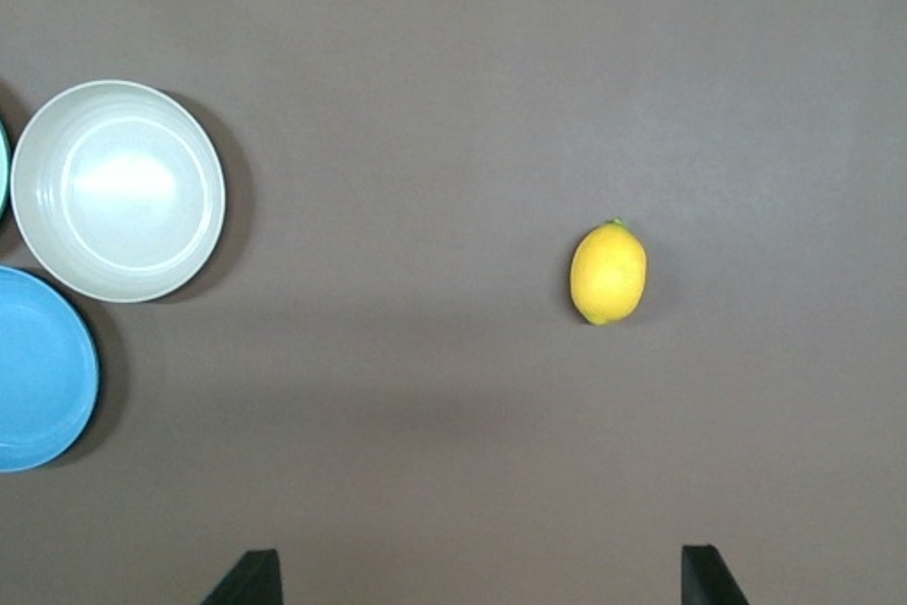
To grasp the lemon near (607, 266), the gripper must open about 2.5 inches.
